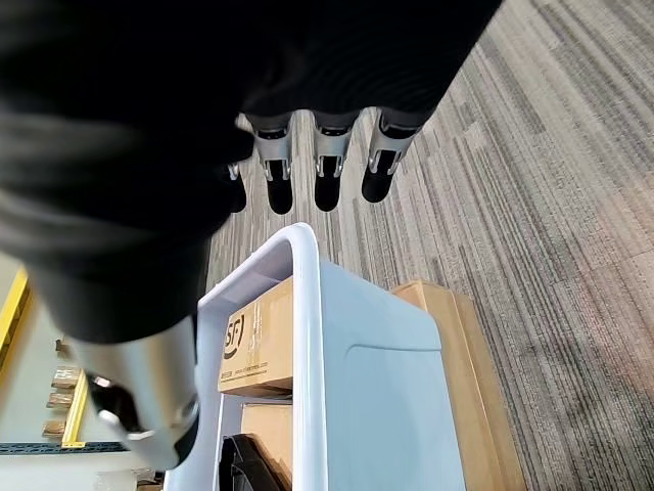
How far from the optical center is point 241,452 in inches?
16.36

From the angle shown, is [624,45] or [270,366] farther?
[624,45]

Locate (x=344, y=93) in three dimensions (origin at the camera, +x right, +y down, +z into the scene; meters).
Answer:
(0.008, -0.040, 0.076)

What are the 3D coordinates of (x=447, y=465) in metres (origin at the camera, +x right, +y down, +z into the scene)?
(0.151, 0.228, 0.360)

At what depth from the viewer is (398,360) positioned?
355 millimetres

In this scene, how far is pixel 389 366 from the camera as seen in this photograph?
0.34 metres

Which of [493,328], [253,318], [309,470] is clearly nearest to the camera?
[309,470]

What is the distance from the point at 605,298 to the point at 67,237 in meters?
0.57

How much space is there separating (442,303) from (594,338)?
0.621 ft

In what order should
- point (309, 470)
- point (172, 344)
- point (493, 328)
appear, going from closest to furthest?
point (172, 344), point (309, 470), point (493, 328)

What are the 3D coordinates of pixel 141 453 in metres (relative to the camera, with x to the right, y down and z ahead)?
(-0.044, 0.049, 0.083)

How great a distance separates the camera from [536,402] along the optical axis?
452 millimetres

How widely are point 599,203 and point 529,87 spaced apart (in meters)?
0.26

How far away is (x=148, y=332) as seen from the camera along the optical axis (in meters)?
0.07

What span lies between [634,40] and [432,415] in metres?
0.62

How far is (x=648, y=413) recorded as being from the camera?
0.37 metres

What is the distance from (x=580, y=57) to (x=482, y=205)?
271mm

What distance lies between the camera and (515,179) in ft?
1.82

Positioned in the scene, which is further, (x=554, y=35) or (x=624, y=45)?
(x=554, y=35)

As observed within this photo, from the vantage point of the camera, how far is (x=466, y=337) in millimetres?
490

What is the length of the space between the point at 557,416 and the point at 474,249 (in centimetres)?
27.6

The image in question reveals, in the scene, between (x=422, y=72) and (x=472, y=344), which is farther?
(x=472, y=344)

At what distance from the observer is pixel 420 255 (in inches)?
26.37
